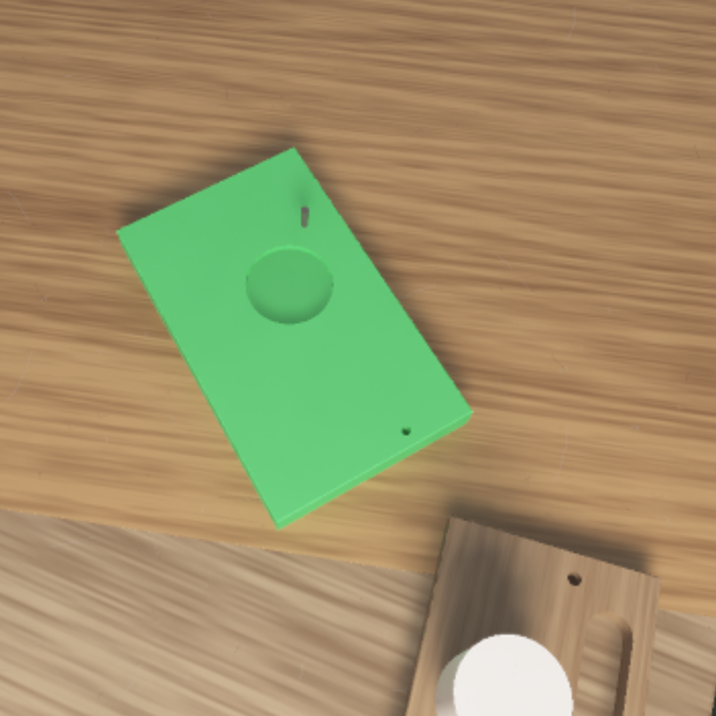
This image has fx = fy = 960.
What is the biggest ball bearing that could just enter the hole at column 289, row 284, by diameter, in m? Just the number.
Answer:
0.044
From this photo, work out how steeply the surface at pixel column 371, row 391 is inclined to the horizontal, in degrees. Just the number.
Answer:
0
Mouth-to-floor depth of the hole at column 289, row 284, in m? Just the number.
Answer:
0.004
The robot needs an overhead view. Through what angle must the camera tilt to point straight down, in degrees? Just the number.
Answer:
22
